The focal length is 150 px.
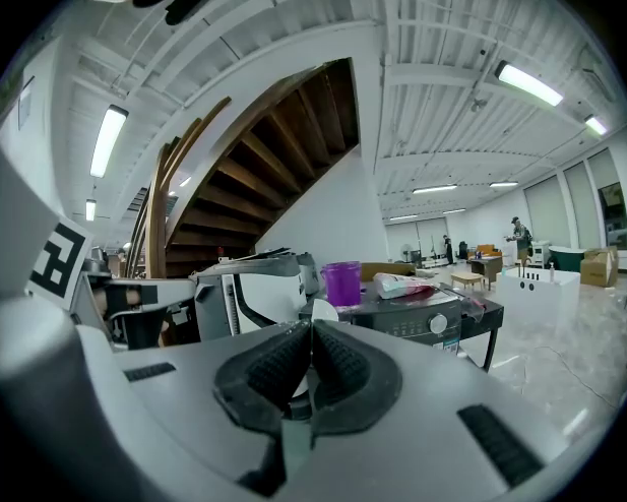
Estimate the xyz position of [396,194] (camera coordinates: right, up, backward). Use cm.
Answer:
(220.3, 147.8, -362.2)

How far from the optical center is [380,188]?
3404 millimetres

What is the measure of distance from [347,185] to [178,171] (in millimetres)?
1878

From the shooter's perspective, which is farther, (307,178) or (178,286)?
(307,178)

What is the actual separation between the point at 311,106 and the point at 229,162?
0.884 meters

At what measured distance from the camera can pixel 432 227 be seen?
4.344 meters

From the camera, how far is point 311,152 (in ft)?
5.131

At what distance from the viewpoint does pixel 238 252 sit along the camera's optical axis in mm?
2137

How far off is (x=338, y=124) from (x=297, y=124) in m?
0.489

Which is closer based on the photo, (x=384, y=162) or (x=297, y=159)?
(x=297, y=159)

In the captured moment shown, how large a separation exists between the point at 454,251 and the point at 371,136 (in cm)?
507.2

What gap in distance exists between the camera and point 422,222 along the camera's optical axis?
4.415 meters

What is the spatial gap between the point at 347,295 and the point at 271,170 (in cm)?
132.1

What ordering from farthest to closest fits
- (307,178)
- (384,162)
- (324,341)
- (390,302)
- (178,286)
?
(384,162)
(307,178)
(390,302)
(178,286)
(324,341)

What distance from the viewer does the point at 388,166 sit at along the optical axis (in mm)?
2274

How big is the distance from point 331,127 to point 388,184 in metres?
2.469

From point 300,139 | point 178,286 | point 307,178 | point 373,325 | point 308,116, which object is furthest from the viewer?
point 307,178

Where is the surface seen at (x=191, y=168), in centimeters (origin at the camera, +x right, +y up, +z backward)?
(-101.4, 68.2, -97.6)

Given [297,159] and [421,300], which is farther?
[297,159]

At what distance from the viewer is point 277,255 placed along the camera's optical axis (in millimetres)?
974

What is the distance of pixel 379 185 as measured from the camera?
3.250 m

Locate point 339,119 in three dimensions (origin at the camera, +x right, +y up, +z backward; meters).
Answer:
(0.299, 1.471, -1.383)

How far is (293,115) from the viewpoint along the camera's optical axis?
101.2 cm
